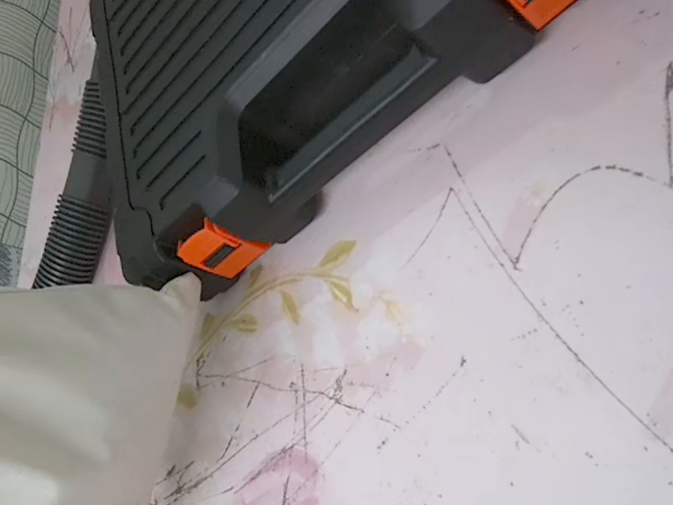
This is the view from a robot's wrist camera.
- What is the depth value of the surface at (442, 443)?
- 0.339 meters
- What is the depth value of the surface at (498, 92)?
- 0.362 meters
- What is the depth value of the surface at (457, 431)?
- 0.335 meters
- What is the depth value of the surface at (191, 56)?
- 0.422 meters
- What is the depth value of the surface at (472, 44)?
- 0.323 meters
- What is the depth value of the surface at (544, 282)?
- 0.324 meters
